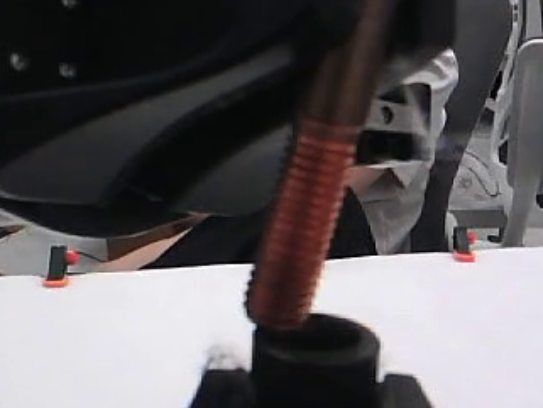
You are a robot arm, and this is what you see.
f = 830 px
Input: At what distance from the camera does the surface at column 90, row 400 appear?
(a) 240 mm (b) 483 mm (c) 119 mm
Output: b
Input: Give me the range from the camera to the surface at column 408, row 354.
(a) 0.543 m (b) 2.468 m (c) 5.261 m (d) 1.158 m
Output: a
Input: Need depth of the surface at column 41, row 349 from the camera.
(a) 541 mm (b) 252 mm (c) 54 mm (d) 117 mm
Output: a
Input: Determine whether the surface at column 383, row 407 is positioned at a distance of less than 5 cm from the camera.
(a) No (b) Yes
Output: a
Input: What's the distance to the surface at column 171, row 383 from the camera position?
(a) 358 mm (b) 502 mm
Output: b
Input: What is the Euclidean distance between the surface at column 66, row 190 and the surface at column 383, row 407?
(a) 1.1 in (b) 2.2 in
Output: b
